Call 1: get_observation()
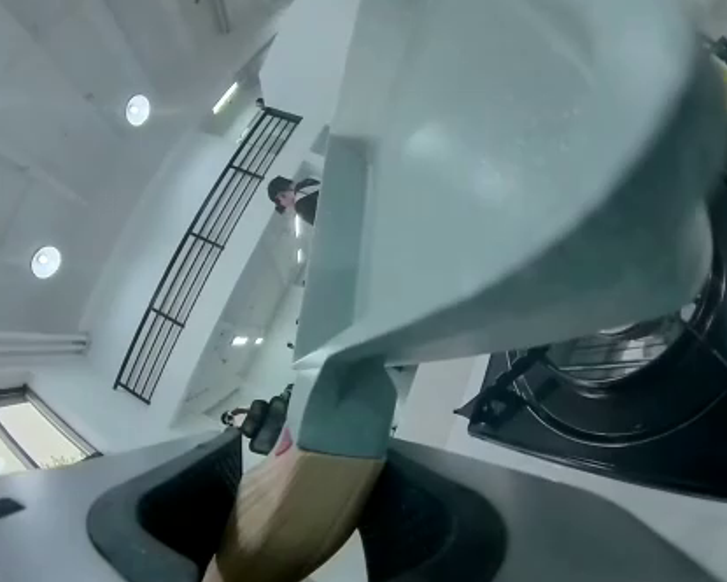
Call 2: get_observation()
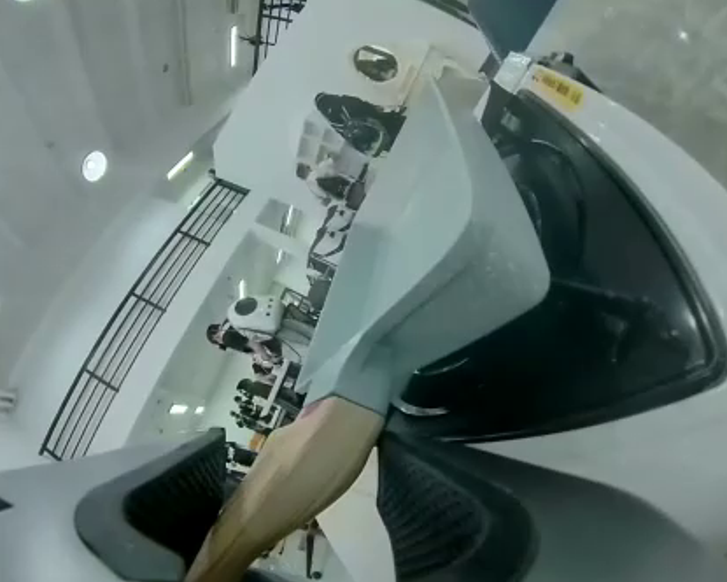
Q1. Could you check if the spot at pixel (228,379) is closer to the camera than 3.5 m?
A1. no

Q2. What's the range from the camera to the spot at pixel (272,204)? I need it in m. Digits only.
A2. 5.05

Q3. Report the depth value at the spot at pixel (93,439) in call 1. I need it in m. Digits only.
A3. 1.74

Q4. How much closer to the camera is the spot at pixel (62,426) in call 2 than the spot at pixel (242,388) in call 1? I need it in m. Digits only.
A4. 3.88

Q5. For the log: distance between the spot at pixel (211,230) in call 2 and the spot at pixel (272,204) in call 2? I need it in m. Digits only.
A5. 1.47

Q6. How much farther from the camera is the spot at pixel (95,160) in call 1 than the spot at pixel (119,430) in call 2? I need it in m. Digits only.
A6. 0.45

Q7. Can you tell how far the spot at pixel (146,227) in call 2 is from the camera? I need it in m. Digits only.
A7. 3.55

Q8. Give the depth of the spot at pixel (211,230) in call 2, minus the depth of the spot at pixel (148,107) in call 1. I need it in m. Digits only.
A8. 1.39

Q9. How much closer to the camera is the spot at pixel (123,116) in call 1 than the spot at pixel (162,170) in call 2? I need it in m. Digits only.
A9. 1.65

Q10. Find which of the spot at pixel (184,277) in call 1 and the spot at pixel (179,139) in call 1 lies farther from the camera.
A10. spot at pixel (179,139) in call 1

